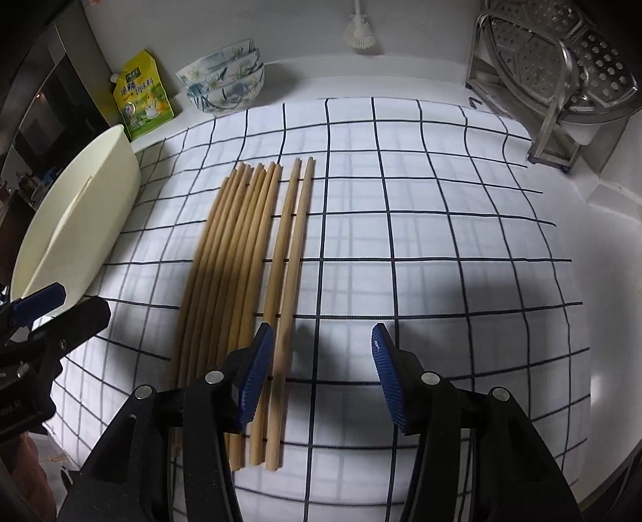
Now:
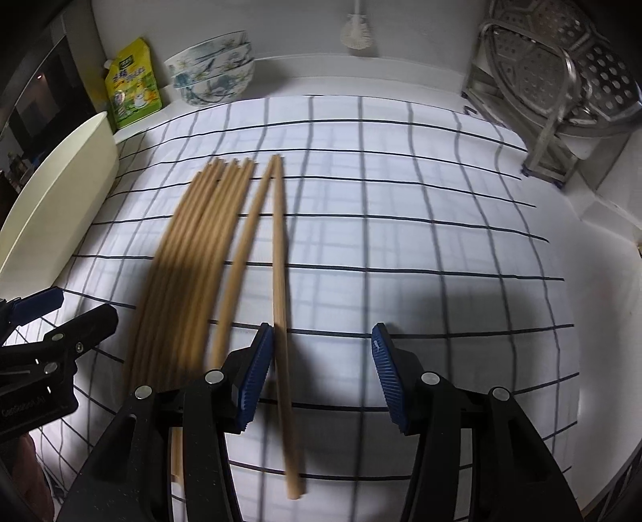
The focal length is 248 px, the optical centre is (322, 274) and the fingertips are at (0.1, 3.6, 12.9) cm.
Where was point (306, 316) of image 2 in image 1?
[343, 303]
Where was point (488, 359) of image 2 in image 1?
[504, 334]
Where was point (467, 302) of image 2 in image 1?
[483, 285]
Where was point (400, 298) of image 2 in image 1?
[424, 283]
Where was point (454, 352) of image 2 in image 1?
[474, 329]
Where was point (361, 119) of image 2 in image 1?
[375, 120]
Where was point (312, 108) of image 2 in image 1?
[328, 111]
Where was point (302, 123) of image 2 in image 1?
[320, 125]
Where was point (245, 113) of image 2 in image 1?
[264, 118]
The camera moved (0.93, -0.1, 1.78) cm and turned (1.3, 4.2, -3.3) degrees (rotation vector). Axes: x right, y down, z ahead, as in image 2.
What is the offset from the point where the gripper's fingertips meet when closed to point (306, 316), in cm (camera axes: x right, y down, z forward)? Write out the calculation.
In image 1: (343, 303)
Lens distortion: small
Without the rotation = (343, 303) rotated by (-1.3, -4.2, 3.3) degrees = (323, 309)
Shift in x = 323 − 306 = 17 px
Pixels from centre = 323 − 322 = 1 px
Depth = (focal length × move right − pixels from centre × move ahead) ÷ shift = (248 × 0.93 − 1 × 1.78) ÷ 17 = (230.64 − 1.78) ÷ 17 = 228.86 ÷ 17 = 13.5 cm
Right of the camera = (x − centre x) × depth ÷ focal length = (306 − 322) × 13.5 ÷ 248 = -0.9 cm
Down from the camera = (y − centre y) × depth ÷ focal length = (316 − 274) × 13.5 ÷ 248 = 2.3 cm
Offset = (right, down, depth) − fingertips = (-0.9, 2.3, 13.5) − (0.1, 3.6, 12.9) = (-1.0, -1.3, 0.6) cm
Between the fingers? maybe
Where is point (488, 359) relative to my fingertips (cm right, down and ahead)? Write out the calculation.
In image 1: (504, 334)
Lens distortion: too large to triangulate
Depth ≈ 11.4 cm
Right of the camera ≈ 9.6 cm
Down from the camera ≈ 4.9 cm
Offset = (right, down, depth) − fingertips = (9.6, 4.9, 11.4) − (0.1, 3.6, 12.9) = (9.5, 1.3, -1.5) cm
Between the fingers? no
